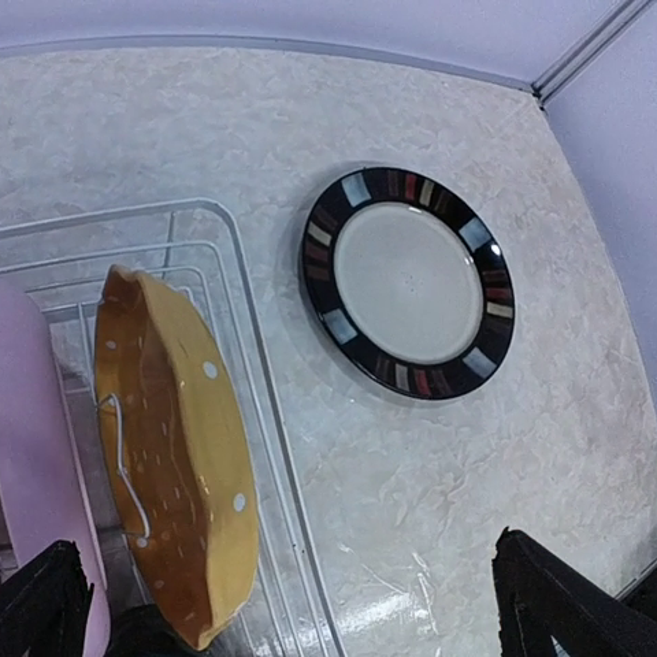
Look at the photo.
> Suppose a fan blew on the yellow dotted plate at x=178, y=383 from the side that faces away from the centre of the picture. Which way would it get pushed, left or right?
Right.
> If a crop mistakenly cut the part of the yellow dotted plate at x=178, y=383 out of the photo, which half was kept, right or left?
Right.
